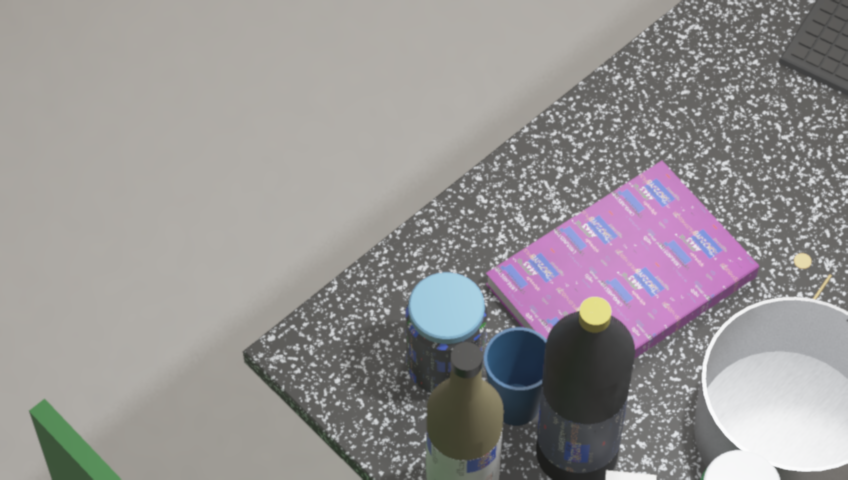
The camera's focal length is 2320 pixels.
Query: I want to know how far the jar at (442, 326) is from the bottle at (584, 393).
Result: 20 centimetres
Query: Find the distance between the book at (628, 262) and the camera.
Result: 256 centimetres
Query: Distance of the bottle at (584, 393) from the lens?
Result: 226 centimetres
Query: How much distance separates the camera from the point at (533, 237)?
Result: 261 centimetres
Query: depth of the jar at (442, 326)
Result: 240 centimetres
Query: Depth to the point at (664, 219), please.
Result: 259 centimetres
Query: Give the depth of the point at (786, 431) relative to the camera.
Result: 248 centimetres
